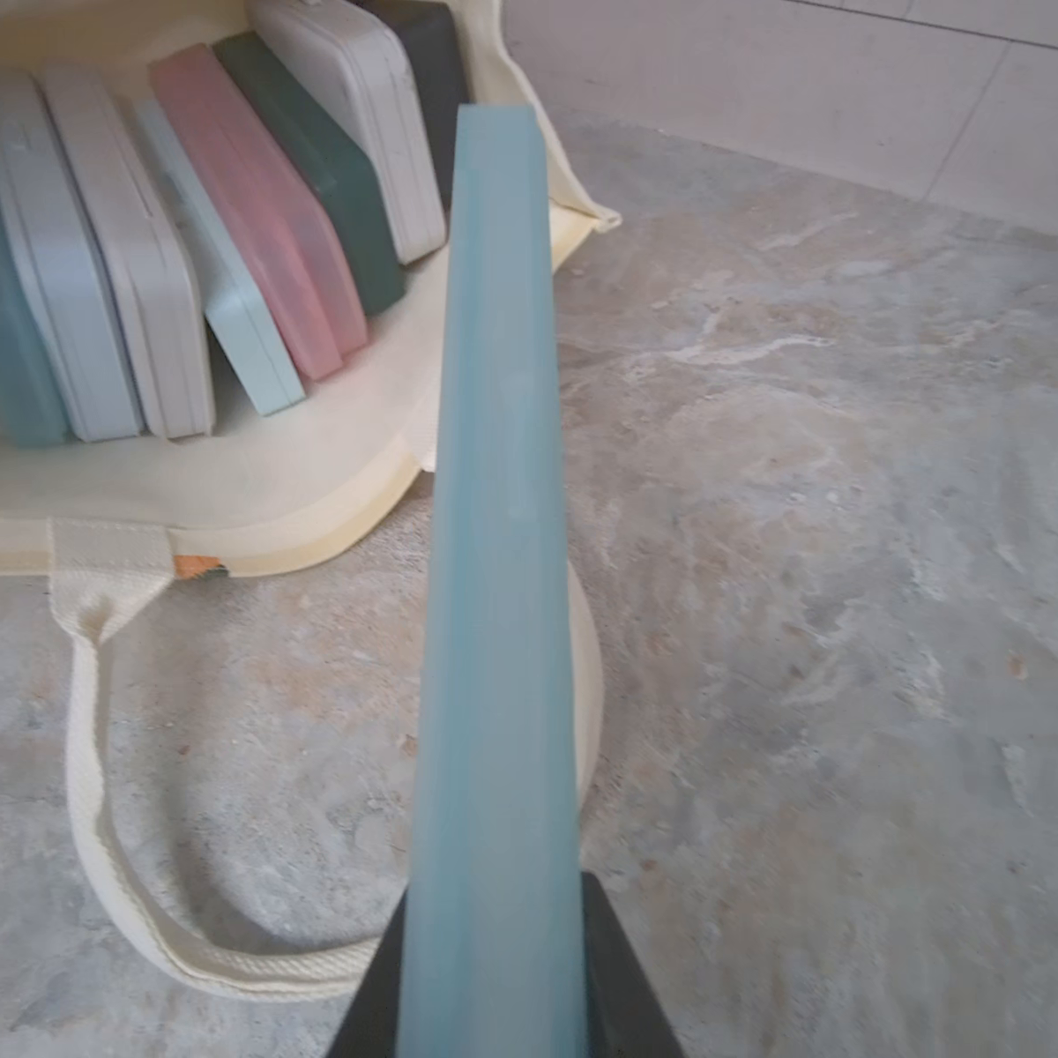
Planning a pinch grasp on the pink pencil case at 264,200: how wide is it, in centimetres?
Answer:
Something like 3.5 cm.
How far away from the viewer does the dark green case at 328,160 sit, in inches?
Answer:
I'd estimate 9.3 in.
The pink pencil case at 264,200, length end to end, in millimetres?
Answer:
I'd guess 145 mm.
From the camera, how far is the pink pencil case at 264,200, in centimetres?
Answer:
Somewhere near 23.1 cm.
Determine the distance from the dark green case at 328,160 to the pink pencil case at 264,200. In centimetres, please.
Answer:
I get 3.0 cm.
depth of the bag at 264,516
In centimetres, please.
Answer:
25.5 cm from the camera.
